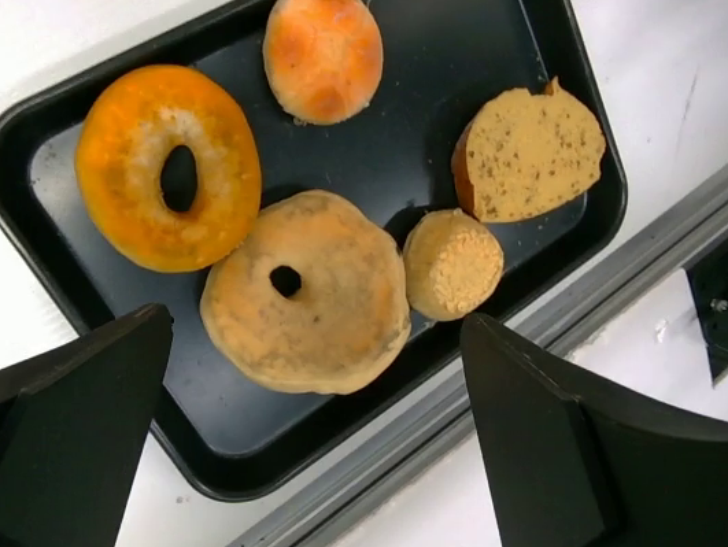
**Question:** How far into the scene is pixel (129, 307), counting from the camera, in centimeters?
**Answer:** 27.8 centimetres.

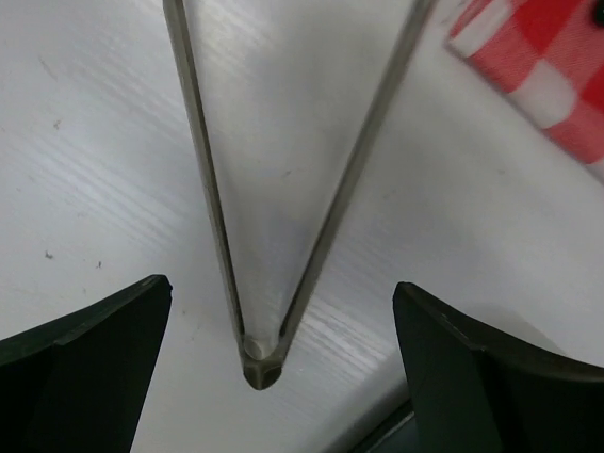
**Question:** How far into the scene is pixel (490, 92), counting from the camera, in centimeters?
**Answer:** 19.4 centimetres.

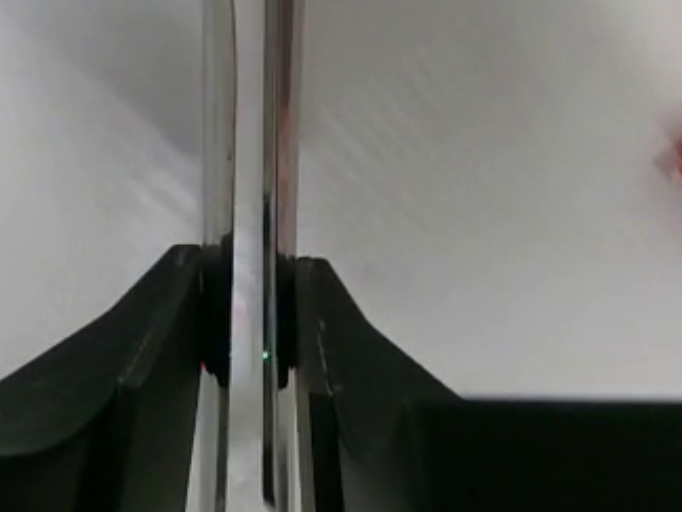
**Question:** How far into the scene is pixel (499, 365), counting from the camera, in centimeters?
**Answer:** 20.7 centimetres.

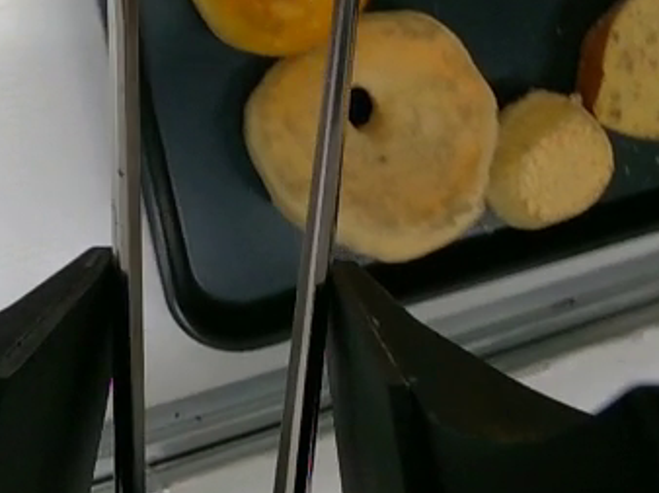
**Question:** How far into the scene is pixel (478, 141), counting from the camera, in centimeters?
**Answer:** 33.6 centimetres.

